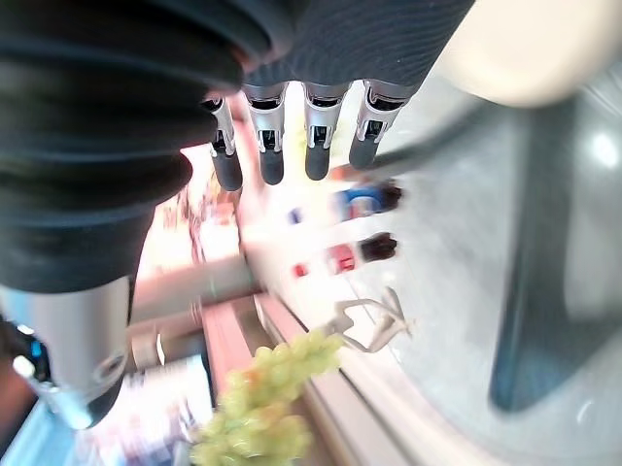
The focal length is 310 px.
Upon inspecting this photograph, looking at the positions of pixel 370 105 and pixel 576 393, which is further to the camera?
pixel 576 393

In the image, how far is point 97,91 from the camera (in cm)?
4.2

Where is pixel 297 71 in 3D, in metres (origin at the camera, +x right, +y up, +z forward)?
(0.000, 0.044, 0.077)

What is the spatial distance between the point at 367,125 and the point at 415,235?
51.5 cm

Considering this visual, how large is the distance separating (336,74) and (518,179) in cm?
43.7

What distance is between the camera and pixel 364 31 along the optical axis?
0.065 meters

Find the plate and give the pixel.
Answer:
[525,49]

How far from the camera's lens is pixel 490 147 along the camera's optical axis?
439 mm

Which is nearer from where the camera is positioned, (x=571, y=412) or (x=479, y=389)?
(x=571, y=412)

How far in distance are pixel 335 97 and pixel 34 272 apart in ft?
0.383

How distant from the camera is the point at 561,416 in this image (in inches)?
16.75

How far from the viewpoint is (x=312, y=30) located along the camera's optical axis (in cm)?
6.1

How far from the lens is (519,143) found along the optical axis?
401 mm

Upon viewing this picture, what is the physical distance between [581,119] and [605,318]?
0.744 feet

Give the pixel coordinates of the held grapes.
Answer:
[267, 398]

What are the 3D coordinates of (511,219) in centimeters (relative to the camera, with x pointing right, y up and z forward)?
(30.0, 4.0, 43.4)

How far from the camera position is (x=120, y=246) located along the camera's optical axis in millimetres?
64

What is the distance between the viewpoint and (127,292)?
9.7 centimetres

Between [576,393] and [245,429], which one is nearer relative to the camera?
[245,429]
